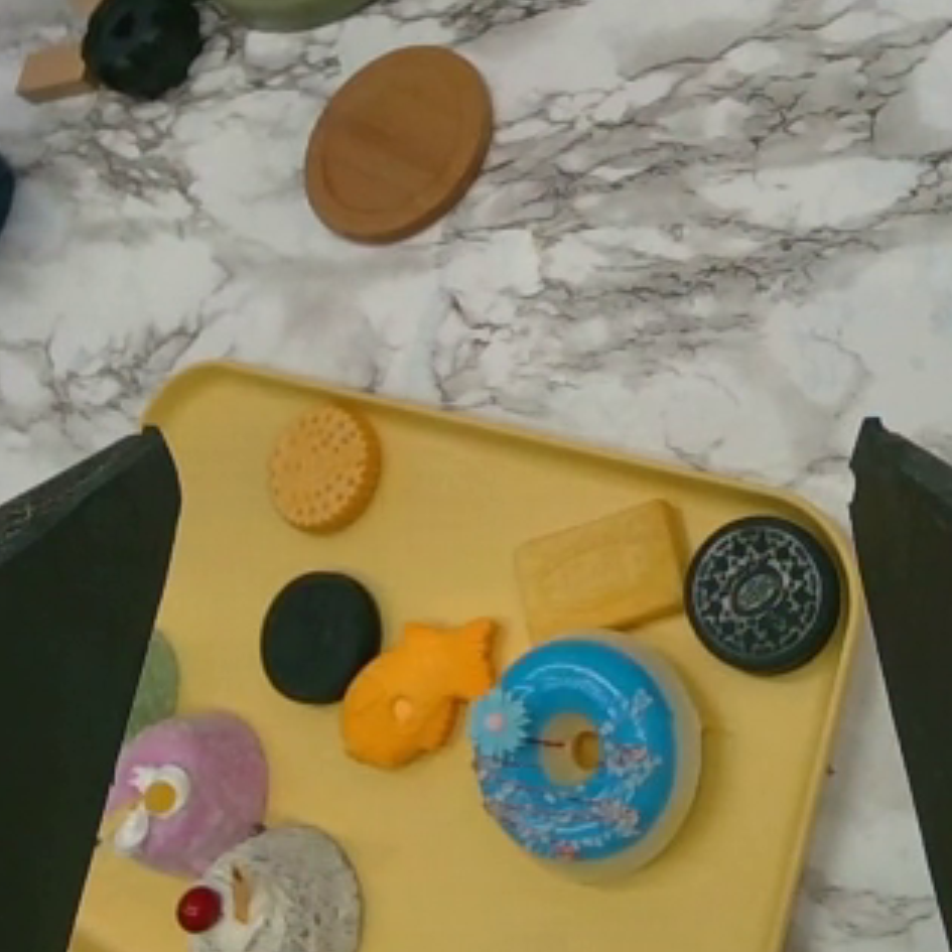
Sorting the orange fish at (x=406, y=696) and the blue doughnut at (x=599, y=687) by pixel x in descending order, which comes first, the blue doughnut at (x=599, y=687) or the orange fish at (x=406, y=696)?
the blue doughnut
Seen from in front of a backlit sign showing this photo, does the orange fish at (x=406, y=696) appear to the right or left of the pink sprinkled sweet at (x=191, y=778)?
right
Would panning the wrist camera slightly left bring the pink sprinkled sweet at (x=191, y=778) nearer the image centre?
yes
